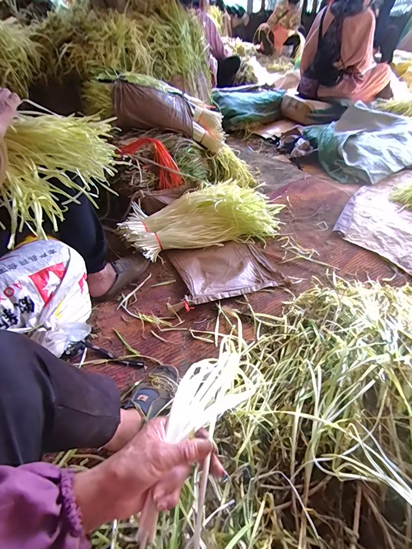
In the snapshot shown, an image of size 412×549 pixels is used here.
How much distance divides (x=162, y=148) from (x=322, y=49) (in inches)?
67.53

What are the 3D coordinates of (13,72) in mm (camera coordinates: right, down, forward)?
(-794, -829, 1151)

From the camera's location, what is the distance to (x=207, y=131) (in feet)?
4.269

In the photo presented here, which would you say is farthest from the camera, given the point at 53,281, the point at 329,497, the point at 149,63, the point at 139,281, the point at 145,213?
the point at 149,63

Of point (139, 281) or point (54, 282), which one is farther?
point (139, 281)

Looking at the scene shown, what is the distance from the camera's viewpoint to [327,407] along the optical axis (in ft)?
1.803

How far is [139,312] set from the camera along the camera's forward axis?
2.894ft

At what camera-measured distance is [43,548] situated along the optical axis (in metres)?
0.222

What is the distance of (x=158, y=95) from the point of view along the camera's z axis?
1.205 metres

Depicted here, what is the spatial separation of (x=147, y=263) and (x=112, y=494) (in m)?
0.804

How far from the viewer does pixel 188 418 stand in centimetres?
31.3

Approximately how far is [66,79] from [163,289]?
1165 mm

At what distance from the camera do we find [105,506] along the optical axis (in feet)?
0.811

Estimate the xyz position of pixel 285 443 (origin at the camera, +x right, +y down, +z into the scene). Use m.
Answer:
(0.156, 0.333, 0.551)

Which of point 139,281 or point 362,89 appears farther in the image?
point 362,89

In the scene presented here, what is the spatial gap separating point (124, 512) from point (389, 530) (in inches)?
18.50

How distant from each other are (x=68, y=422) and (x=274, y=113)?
2532 mm

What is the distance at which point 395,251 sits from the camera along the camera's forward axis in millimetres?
1057

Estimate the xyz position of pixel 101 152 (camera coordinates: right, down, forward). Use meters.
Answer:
(-0.302, -0.350, 0.806)

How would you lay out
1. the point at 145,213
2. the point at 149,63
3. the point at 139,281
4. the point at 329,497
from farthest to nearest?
the point at 149,63 → the point at 145,213 → the point at 139,281 → the point at 329,497

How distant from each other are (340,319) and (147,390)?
53.7 cm

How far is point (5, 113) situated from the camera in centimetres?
65.8

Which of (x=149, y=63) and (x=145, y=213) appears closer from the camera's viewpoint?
(x=145, y=213)
